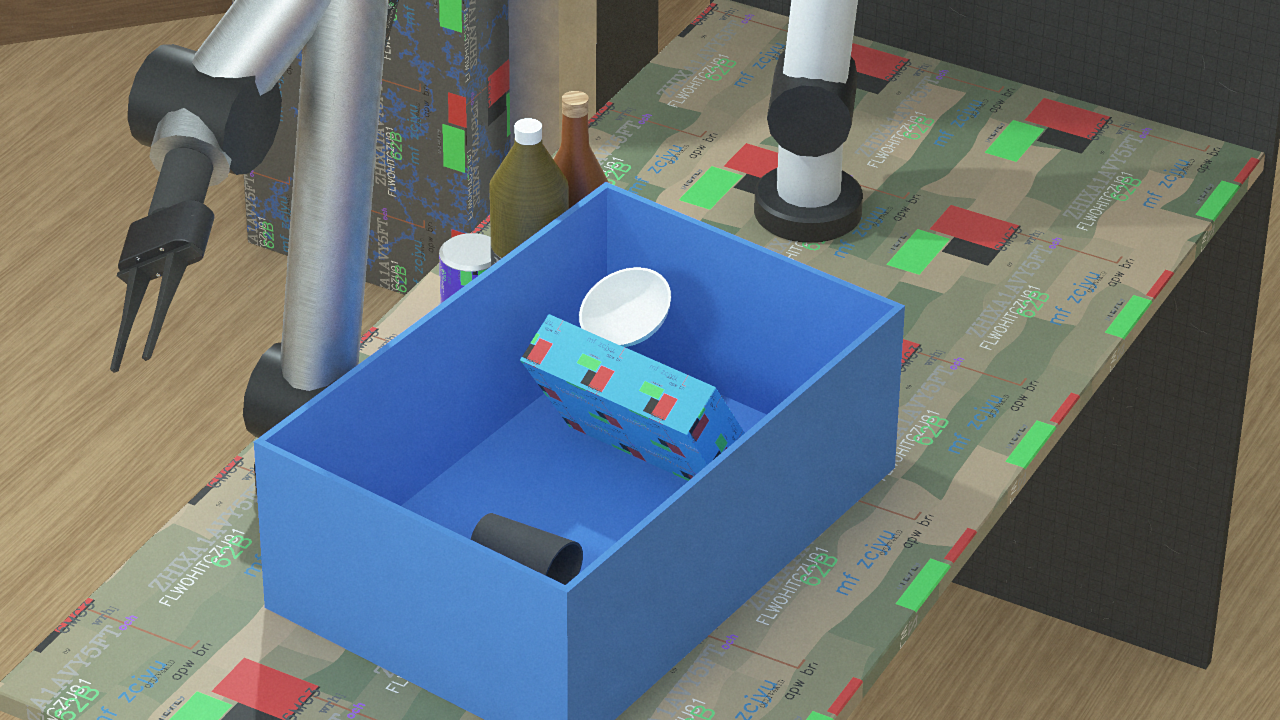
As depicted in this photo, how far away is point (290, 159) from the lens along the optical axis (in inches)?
228.65

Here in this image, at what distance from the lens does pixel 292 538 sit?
12.532 feet

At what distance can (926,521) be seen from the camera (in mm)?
4040

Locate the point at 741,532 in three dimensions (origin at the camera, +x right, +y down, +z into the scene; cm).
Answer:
(10.5, 17.9, 385.6)

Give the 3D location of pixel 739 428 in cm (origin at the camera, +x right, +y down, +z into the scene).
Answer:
(10.7, 7.4, 401.1)

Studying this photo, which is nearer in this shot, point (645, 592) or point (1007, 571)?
point (645, 592)

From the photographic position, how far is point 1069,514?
16.768ft

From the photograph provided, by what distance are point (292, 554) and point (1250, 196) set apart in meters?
1.472

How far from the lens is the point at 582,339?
4009 millimetres

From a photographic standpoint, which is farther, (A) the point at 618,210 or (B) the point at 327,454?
(A) the point at 618,210

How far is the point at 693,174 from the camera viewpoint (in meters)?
4.590

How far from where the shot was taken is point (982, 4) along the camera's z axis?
4.734 m

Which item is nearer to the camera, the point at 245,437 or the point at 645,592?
the point at 645,592

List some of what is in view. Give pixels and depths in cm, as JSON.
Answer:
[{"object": "cup", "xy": [530, 547], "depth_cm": 389.1}]

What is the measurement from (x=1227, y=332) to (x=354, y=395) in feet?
4.627

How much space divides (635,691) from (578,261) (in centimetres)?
59.3

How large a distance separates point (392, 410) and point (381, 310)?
1.861 metres

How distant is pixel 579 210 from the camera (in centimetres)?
413.1
